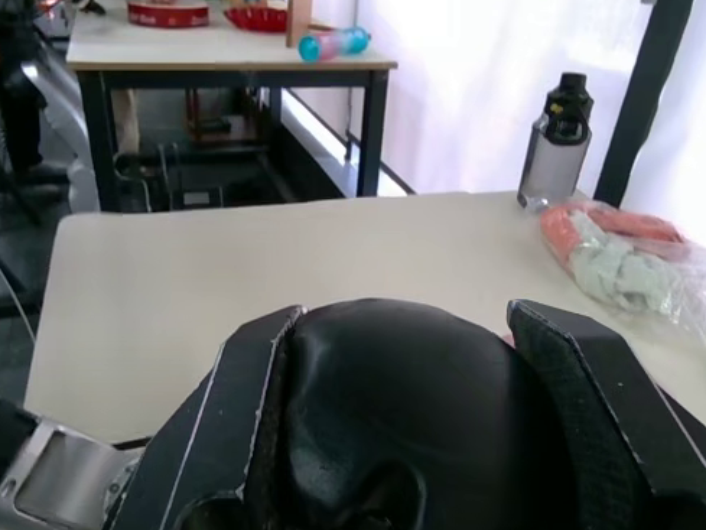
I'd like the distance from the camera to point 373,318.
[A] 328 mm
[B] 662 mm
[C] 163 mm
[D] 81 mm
[D]
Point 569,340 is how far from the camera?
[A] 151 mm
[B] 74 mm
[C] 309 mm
[B]
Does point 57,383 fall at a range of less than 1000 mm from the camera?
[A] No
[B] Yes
[B]
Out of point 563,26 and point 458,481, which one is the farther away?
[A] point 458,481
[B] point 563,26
[B]
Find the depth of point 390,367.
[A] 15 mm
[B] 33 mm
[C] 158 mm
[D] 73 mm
[D]
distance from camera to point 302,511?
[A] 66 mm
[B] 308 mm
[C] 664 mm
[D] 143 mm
[A]
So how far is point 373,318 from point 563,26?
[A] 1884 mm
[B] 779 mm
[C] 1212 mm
[C]
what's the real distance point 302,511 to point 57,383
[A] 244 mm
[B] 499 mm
[B]
